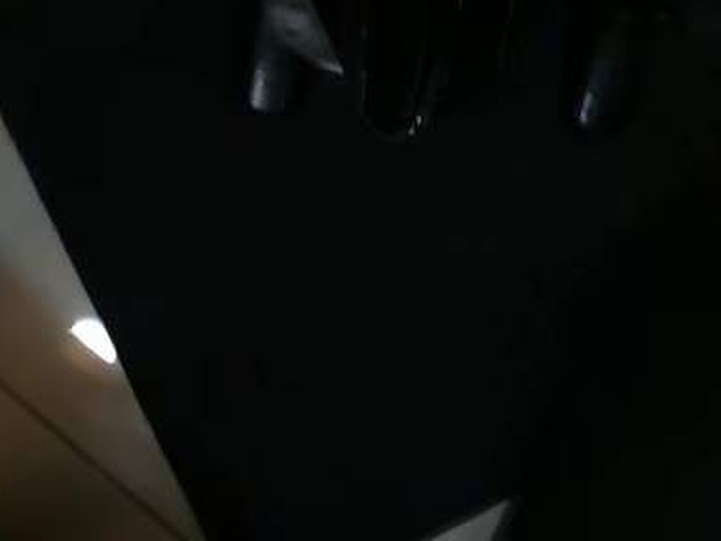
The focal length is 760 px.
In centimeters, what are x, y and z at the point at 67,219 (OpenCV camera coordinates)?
(-23.5, -4.1, 59.1)

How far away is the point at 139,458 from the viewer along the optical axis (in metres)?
0.636

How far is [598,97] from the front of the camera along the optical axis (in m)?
0.602

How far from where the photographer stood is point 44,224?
58.9 centimetres

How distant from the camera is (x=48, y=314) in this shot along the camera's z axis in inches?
23.63

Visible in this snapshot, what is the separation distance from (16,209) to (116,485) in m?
0.245

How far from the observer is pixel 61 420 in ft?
2.031

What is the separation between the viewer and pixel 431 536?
691 mm

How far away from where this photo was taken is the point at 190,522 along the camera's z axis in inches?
25.72

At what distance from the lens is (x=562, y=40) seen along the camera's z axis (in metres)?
0.619

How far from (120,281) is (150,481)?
174 millimetres

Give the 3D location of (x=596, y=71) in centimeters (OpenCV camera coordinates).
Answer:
(18.9, -16.0, 59.3)

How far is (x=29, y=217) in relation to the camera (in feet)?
1.923

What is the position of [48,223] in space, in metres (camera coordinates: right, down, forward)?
(-0.249, -0.038, 0.589)
